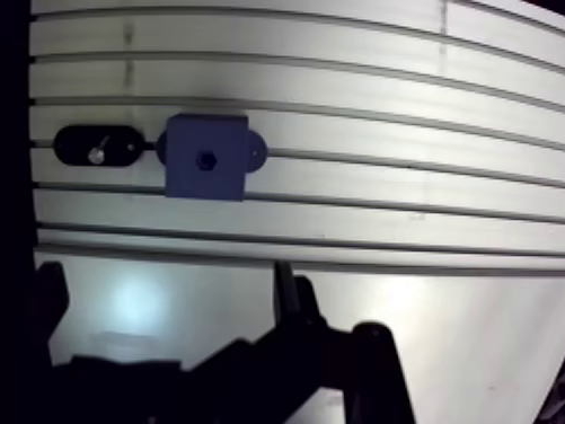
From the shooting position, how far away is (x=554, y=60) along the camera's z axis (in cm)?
45.1

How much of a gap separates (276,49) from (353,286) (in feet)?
0.936

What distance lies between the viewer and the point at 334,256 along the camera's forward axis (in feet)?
1.666

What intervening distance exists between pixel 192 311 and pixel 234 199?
0.175m

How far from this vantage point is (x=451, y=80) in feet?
1.504

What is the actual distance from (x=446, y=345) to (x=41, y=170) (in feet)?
1.860

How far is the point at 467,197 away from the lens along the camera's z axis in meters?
0.496

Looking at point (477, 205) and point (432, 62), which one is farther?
point (477, 205)

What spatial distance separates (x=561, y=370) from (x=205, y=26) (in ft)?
2.426

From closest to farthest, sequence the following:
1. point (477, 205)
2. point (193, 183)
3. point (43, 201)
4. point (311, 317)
1. point (311, 317)
2. point (193, 183)
3. point (43, 201)
4. point (477, 205)

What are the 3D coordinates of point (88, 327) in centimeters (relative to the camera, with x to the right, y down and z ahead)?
(-24.5, 14.7, 49.6)

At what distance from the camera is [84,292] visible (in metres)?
0.482

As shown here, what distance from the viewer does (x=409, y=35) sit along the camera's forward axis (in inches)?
17.33

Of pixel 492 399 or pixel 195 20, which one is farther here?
pixel 492 399

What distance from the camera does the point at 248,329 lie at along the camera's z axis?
0.518 m

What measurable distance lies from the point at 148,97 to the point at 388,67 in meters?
0.263

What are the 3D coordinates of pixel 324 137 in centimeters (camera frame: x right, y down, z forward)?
(4.5, -8.1, 46.3)

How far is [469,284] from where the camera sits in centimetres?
52.0

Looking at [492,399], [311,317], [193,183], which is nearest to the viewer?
[311,317]

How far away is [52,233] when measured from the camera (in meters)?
0.472

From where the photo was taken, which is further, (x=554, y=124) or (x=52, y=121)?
(x=554, y=124)

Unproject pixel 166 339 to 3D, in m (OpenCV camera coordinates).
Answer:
(-0.143, 0.160, 0.508)

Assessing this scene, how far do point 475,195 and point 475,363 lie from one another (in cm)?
25.2
